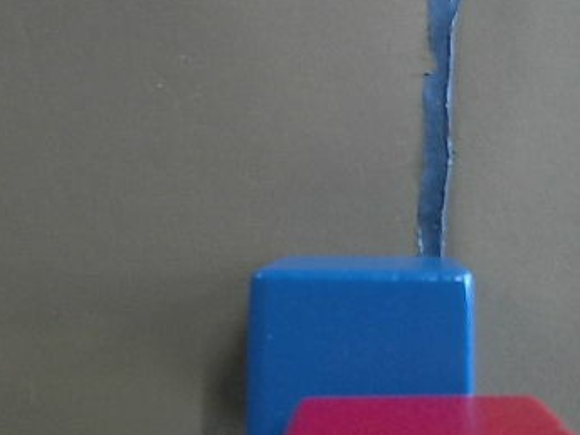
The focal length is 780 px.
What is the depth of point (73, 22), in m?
0.225
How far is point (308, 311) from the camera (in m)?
0.173
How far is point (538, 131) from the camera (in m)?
0.223
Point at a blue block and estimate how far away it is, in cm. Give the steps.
Position in the image: (340, 326)
Edges: (249, 378), (473, 378)
Span in the image = 473 - 249 = 224 px
Physical span ≈ 5.0 cm
Depth = focal length × physical span / span in the image = 780 × 5.0 / 224 = 17.4 cm
